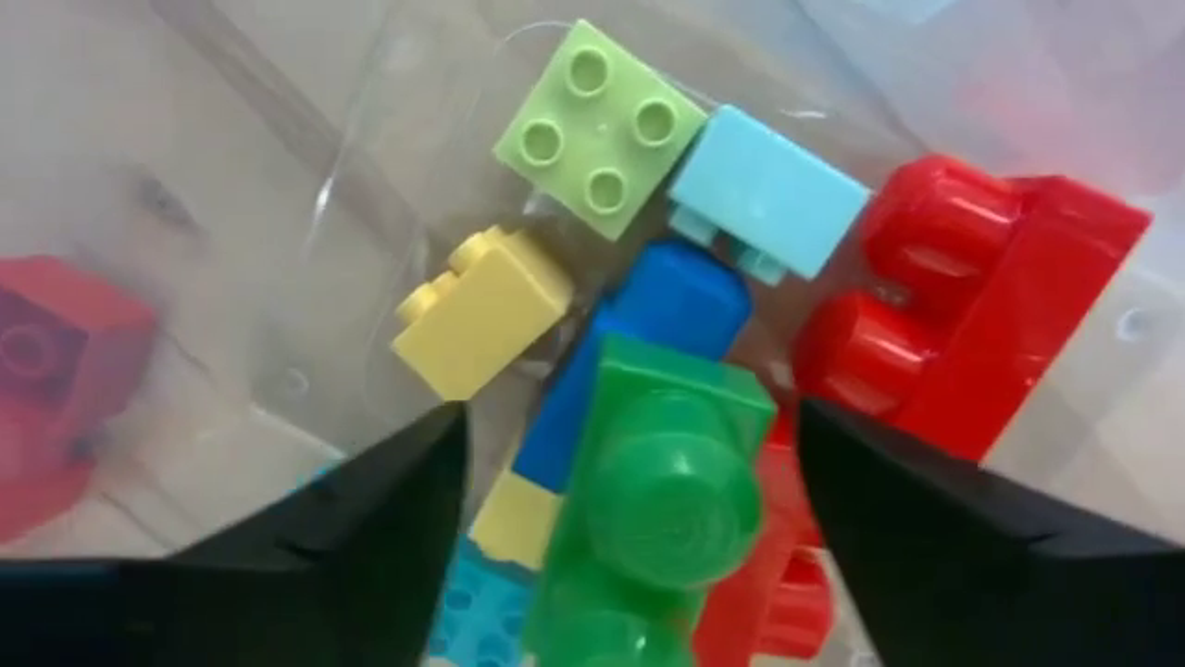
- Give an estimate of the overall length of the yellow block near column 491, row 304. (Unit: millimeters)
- around 36 millimeters
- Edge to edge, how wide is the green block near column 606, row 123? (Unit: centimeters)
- around 3.0 centimeters
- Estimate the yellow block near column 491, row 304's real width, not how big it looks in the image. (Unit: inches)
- around 0.9 inches
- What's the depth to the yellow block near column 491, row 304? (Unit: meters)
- around 0.120 meters
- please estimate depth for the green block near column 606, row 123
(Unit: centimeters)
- around 11.9 centimeters
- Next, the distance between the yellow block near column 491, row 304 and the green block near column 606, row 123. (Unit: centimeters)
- around 4.2 centimeters
